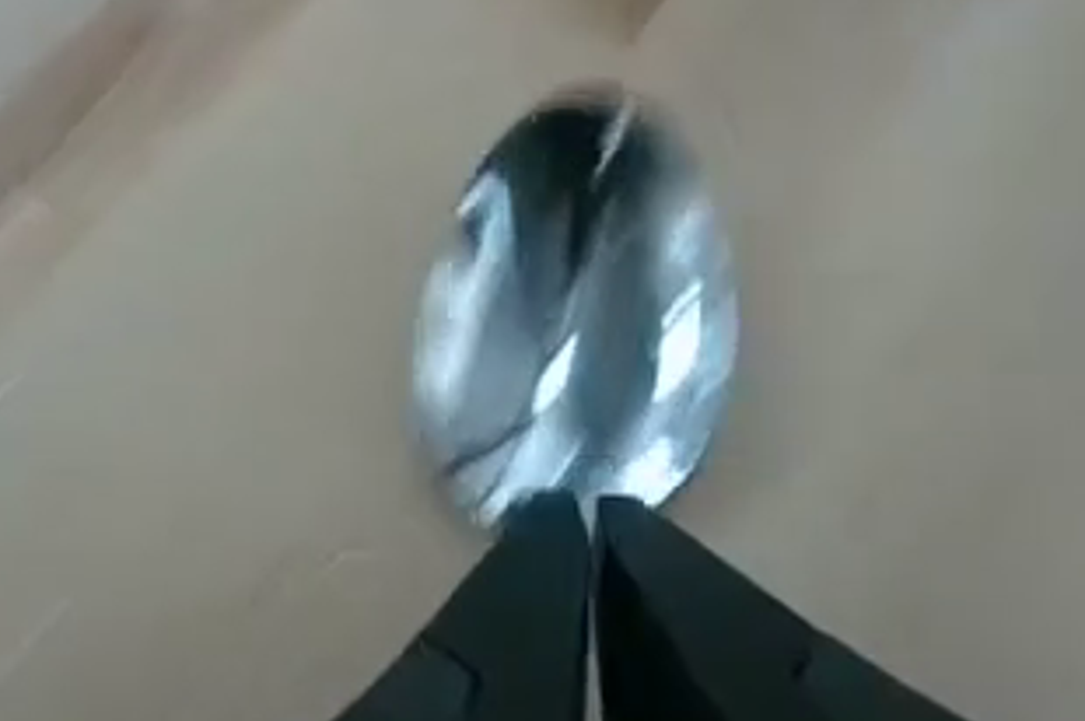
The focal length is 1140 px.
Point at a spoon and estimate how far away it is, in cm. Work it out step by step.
Pixel: (575, 351)
Edges: (419, 322), (731, 284)
Apparent size = sqrt((731 - 419)^2 + (322 - 284)^2) = 314 px
Actual size ≈ 3.8 cm
Depth = focal length * actual size / apparent size = 1140 * 3.8 / 314 = 13.8 cm
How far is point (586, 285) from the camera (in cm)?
13.5
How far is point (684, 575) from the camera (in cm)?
8.5
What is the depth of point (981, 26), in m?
0.16
